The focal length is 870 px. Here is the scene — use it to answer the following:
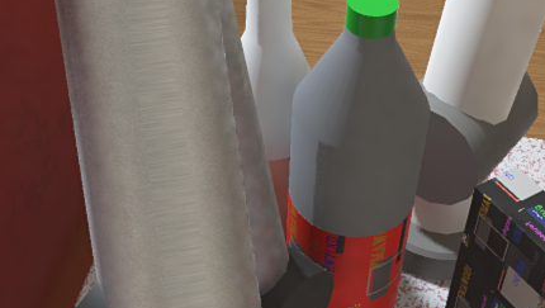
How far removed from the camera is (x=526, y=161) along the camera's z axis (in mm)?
856

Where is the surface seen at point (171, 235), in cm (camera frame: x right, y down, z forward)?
(-3.3, 2.7, 29.3)

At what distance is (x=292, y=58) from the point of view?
1.975ft

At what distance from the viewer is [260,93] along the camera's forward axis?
604mm

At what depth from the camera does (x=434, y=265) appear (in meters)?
0.732

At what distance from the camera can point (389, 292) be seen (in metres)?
0.642

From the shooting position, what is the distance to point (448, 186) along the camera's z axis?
67.4 cm

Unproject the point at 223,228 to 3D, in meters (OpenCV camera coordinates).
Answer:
(-0.017, 0.026, 0.301)

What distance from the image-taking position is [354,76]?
0.513 metres

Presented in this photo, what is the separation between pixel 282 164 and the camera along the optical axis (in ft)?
2.103

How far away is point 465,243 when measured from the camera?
2.032 ft

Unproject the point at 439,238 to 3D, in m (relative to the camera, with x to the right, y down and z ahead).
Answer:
(0.141, 0.072, 0.736)
